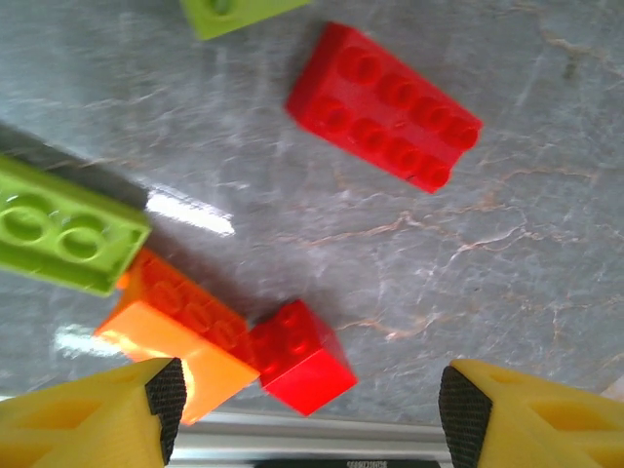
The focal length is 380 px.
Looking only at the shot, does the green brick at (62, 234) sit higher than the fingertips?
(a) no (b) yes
b
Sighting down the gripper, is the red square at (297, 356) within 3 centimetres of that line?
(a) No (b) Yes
a
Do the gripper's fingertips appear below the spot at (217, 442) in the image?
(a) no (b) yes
a
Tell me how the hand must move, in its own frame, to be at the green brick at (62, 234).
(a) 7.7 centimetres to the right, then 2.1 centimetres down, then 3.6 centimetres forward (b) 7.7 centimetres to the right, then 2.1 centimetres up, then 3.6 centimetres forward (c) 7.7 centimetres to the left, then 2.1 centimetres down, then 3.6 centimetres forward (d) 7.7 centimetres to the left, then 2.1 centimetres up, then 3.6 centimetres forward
d
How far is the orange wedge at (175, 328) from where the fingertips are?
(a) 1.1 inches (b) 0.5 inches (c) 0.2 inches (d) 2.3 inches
d
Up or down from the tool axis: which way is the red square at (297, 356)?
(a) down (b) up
a
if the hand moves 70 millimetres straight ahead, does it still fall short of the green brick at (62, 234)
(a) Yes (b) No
b
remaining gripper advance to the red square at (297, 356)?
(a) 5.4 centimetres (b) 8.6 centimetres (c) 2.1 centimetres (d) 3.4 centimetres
a
